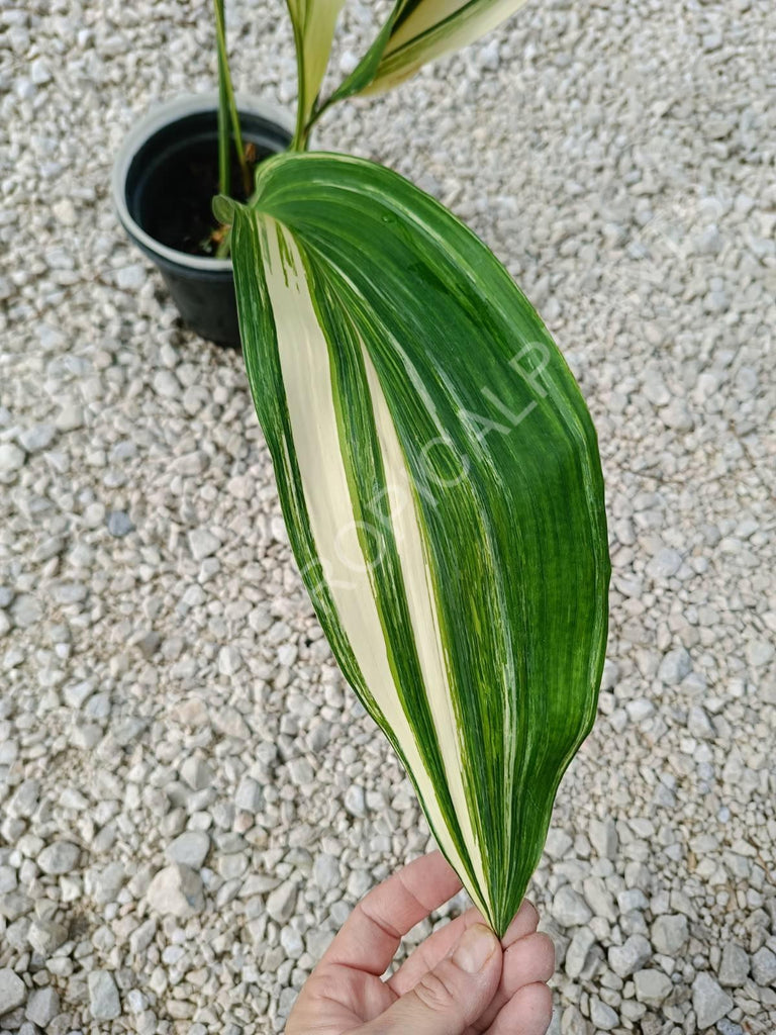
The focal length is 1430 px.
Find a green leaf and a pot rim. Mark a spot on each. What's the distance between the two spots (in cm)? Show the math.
Green leaf: at (431, 494), depth ≈ 71.3 cm
Pot rim: at (146, 132), depth ≈ 107.2 cm
Difference in the image plane ≈ 34.4 cm
Depth difference = 107.2 - 71.3 = 35.9 cm
Distance = sqrt(difference in the image plane^2 + depth difference^2) = sqrt(34.4^2 + 35.9^2) = 49.7 cm
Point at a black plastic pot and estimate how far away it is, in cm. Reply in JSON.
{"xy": [183, 200], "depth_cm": 112.8}
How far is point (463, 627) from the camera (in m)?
0.716
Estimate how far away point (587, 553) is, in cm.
70.1
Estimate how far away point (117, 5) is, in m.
1.310
